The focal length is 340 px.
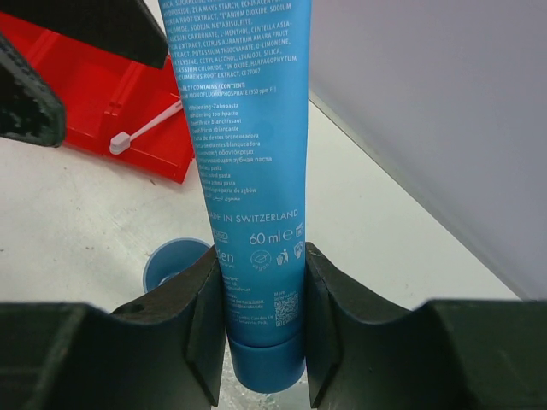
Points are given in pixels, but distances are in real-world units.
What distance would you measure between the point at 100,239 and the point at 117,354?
0.477 m

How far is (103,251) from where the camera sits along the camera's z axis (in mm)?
464

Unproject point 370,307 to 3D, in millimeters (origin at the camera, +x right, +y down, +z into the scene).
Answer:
(21, 22, 72)

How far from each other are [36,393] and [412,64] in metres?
0.629

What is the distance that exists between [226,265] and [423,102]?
58.5 centimetres

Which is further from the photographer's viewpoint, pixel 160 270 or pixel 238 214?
pixel 160 270

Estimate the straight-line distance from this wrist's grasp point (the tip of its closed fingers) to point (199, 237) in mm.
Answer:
382

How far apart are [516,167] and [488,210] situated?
0.378 feet

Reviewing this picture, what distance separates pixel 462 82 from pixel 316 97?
0.916 feet

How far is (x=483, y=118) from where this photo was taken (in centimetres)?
53.4

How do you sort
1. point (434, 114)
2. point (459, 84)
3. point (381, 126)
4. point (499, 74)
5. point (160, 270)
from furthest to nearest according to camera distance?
point (381, 126) → point (434, 114) → point (459, 84) → point (499, 74) → point (160, 270)

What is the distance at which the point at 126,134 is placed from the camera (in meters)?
0.468

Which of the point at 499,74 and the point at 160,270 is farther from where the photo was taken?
the point at 499,74

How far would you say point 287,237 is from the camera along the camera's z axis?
10.2 centimetres

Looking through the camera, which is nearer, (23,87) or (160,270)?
(23,87)

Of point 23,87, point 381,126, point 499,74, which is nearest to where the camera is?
point 23,87

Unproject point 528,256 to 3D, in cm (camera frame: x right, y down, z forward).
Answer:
(50.3, 10.4, 65.1)

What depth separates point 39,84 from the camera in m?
0.079

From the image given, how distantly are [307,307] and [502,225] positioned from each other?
0.681m

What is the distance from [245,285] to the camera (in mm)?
106

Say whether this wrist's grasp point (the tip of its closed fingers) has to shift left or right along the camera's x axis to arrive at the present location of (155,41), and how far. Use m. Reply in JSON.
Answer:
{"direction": "left", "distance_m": 0.048}

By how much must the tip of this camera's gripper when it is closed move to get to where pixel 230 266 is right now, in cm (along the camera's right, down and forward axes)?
(-1.0, 0.1, -4.3)

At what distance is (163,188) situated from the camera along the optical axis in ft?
1.721

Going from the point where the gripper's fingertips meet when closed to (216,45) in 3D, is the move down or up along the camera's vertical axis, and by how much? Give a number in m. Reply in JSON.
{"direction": "up", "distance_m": 0.058}

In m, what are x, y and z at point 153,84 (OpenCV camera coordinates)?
(-0.203, -0.204, 0.575)

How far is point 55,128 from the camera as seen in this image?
0.083 metres

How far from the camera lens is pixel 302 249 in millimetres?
110
